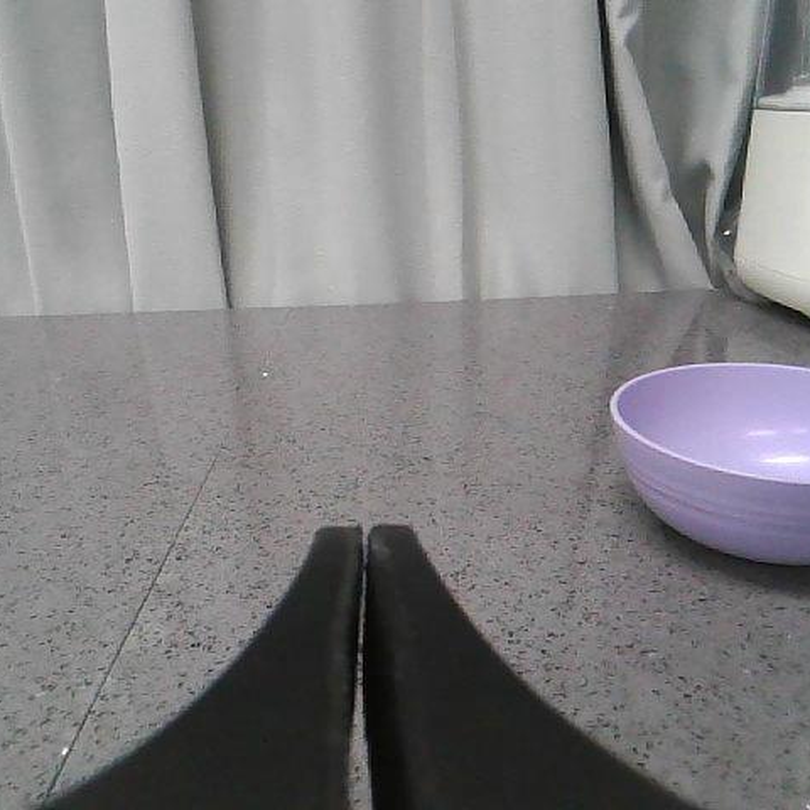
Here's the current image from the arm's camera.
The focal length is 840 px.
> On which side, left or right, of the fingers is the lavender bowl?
Right.
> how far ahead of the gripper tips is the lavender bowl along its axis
Around 26.5 cm.
